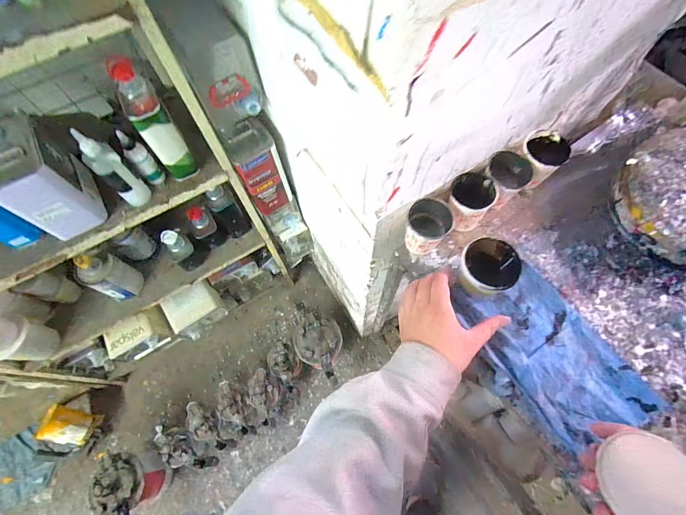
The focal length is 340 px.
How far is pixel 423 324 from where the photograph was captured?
16.90 inches

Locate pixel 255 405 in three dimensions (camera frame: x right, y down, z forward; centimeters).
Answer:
(-28.5, 48.0, 110.8)

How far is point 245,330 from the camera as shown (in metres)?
1.315

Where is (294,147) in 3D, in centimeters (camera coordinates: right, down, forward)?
(-9.7, -22.2, 68.6)

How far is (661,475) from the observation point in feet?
0.872

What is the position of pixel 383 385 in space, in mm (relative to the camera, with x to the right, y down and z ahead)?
(46, 144, 384)

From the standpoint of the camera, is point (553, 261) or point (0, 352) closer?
point (553, 261)

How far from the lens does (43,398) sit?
38.65 inches

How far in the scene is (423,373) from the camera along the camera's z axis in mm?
390

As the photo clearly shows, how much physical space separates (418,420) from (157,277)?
0.830 metres

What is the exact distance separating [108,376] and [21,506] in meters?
0.383

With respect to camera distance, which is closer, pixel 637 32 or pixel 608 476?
pixel 608 476

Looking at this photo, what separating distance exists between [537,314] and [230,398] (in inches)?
36.88

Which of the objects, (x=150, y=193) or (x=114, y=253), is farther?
(x=114, y=253)

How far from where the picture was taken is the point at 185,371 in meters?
1.226

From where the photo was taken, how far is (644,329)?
0.497 metres

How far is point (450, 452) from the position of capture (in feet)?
3.848

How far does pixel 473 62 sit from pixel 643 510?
0.408m

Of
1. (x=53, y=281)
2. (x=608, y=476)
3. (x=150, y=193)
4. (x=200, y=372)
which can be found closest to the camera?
(x=608, y=476)

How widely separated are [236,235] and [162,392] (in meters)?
0.668

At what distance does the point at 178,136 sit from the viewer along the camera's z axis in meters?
0.632

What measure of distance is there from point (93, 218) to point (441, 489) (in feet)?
4.077

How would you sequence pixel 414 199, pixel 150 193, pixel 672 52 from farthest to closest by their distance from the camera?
pixel 672 52 > pixel 150 193 > pixel 414 199
